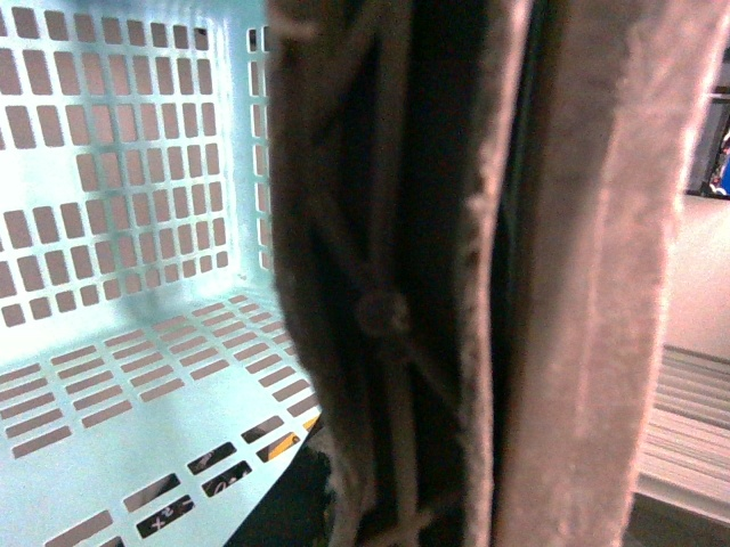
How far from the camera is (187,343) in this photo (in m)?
0.298

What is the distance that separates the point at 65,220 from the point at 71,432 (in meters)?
0.121

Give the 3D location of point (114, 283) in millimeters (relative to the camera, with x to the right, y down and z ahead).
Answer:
(-164, 2, 297)

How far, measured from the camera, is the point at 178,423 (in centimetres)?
24.2

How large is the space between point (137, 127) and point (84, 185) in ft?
0.154

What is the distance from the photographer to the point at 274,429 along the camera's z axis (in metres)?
0.242

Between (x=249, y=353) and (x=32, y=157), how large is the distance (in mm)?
163

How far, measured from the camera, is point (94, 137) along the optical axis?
0.261 meters

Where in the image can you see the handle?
(576, 262)

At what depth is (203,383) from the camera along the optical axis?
0.879 feet

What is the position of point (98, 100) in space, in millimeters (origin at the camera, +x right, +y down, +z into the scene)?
(-152, -102, 258)

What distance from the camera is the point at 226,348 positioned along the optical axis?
0.296 metres

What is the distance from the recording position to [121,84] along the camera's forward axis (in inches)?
10.37

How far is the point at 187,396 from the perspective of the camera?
259 millimetres

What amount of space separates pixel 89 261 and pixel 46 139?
0.245ft

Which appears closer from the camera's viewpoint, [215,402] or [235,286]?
[215,402]
